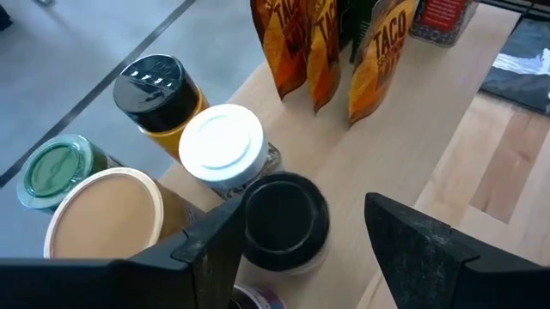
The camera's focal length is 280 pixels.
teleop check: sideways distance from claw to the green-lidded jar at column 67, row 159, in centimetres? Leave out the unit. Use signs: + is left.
12.5
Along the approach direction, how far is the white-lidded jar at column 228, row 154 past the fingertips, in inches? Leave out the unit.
1.2
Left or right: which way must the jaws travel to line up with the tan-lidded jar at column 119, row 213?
left
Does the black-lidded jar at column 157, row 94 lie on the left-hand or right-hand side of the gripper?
left
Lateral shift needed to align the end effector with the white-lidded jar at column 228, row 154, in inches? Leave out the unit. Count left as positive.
1.3
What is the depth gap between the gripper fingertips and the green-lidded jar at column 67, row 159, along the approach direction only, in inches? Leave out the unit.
1.8
